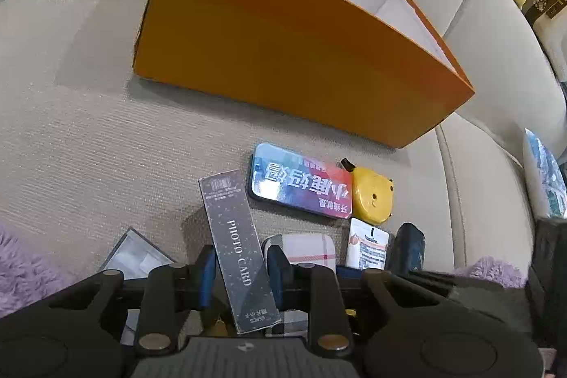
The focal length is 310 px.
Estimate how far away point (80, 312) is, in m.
0.06
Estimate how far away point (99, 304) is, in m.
0.07
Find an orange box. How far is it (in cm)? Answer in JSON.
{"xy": [284, 58], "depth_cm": 18.0}
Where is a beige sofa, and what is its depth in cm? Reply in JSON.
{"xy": [52, 136], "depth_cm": 15.5}
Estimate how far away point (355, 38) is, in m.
0.16
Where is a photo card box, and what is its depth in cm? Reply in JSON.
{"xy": [238, 255], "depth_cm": 12.7}
